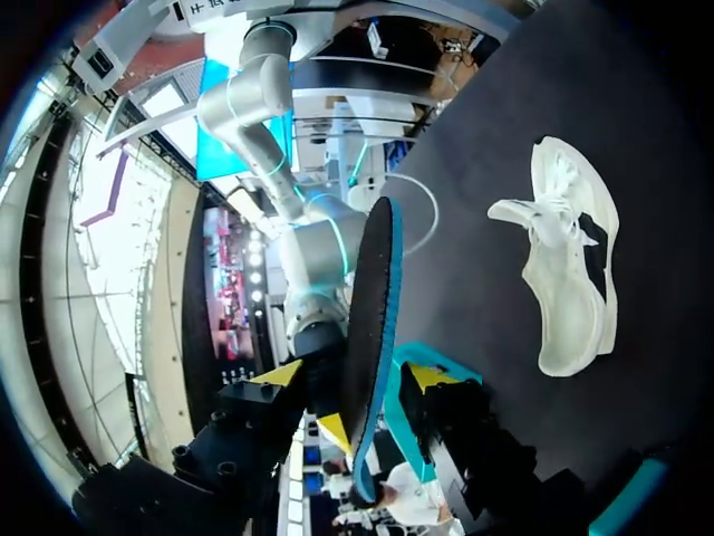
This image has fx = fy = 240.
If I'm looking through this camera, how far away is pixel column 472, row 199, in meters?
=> Close to 0.438 m.
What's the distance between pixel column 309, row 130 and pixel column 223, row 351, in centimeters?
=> I get 590.1 cm.
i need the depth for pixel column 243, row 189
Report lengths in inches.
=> That's 184.9 in.
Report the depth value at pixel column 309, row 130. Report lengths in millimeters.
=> Its depth is about 3303 mm.
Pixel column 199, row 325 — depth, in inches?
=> I'd say 200.1 in.
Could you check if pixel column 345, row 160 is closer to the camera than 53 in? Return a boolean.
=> False
